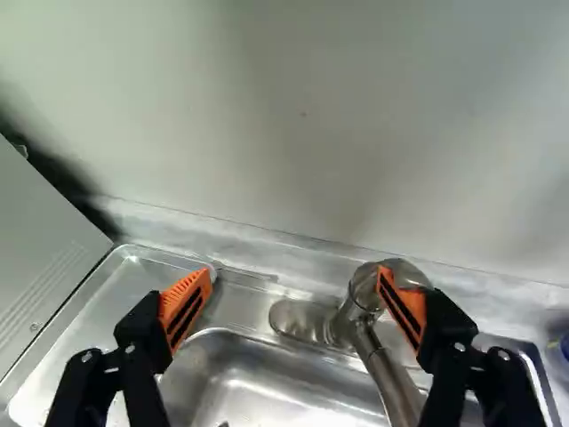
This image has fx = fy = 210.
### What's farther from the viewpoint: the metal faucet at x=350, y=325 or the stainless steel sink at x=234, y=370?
stainless steel sink

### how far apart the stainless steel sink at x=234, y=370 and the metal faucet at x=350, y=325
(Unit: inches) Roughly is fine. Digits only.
14

